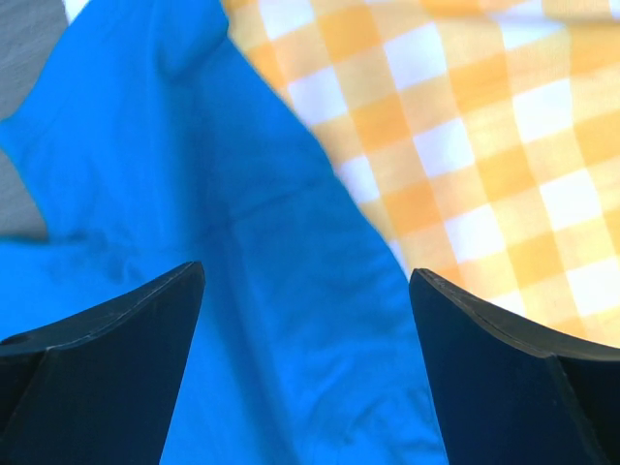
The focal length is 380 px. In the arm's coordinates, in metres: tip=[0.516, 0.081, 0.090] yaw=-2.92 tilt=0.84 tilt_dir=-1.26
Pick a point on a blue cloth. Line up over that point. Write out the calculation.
Blue cloth: pixel (160, 159)
Spot straight below the gripper: (317, 259)
Gap right in the image ≈ -0.088 m
Gap up in the image ≈ 0.055 m
Image right, in the arm's axes = (cos(yaw), sin(yaw)) = (cos(-2.92), sin(-2.92)) = (-0.976, -0.220)
Image up, in the arm's axes = (-sin(yaw), cos(yaw)) = (0.220, -0.976)
Move = gap right * image right + gap up * image up = -0.088 * (-0.976, -0.220) + 0.055 * (0.220, -0.976) = (0.098, -0.034) m
New position = tip + move = (0.516, 0.081) + (0.098, -0.034) = (0.614, 0.047) m
Distance to move = sqrt(0.098^2 + (-0.034)^2) = 0.104 m
Lined up before the move (within 0.02 m)? 0.104 >= 0.02, so no
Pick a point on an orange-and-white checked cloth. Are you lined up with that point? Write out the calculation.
Orange-and-white checked cloth: pixel (463, 116)
Spot straight below the gripper: (317, 259)
Gap right in the image ≈ 0.076 m
Gap up in the image ≈ 0.076 m
Image right, in the arm's axes = (cos(yaw), sin(yaw)) = (cos(-2.92), sin(-2.92)) = (-0.976, -0.220)
Image up, in the arm's axes = (-sin(yaw), cos(yaw)) = (0.220, -0.976)
Move = gap right * image right + gap up * image up = 0.076 * (-0.976, -0.220) + 0.076 * (0.220, -0.976) = (-0.057, -0.091) m
New position = tip + move = (0.516, 0.081) + (-0.057, -0.091) = (0.459, -0.010) m
Distance to move = sqrt((-0.057)^2 + (-0.091)^2) = 0.107 m
Lined up (within 0.02 m)? 0.107 >= 0.02, so no
